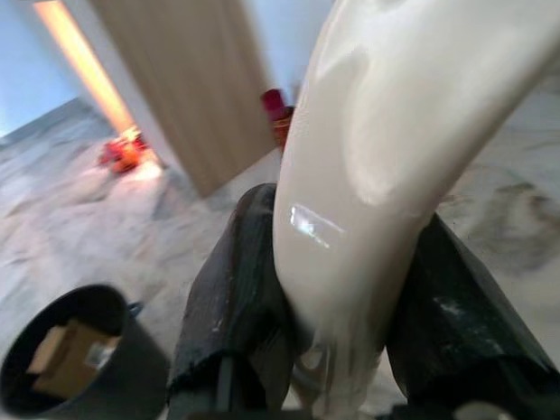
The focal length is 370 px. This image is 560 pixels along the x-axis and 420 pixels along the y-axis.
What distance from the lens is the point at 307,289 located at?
0.199 ft

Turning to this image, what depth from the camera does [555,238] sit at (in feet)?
3.003

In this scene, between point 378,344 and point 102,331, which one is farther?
point 102,331

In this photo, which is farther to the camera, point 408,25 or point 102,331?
point 102,331

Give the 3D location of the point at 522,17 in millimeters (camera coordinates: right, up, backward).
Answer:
(41, 32, -61)

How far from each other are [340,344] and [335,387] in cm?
1.4

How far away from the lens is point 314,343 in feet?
0.217

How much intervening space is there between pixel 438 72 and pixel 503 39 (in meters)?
0.011

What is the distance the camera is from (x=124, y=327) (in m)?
0.788

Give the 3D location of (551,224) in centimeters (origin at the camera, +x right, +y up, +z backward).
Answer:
(70.3, -3.7, -94.6)

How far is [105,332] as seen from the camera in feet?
3.101

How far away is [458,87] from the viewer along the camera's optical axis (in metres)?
0.069

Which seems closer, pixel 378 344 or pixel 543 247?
pixel 378 344

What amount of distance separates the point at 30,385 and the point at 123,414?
21.2 cm

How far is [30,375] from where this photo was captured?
2.716ft

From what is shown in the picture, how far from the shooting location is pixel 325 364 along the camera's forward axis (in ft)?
0.228

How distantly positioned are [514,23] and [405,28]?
0.062 ft

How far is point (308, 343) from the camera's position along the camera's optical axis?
6.7 cm

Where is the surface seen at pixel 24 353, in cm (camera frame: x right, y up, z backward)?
(-57.9, -32.6, -83.7)

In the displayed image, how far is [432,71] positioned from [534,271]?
39.68 inches

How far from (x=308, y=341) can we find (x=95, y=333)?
1.020m
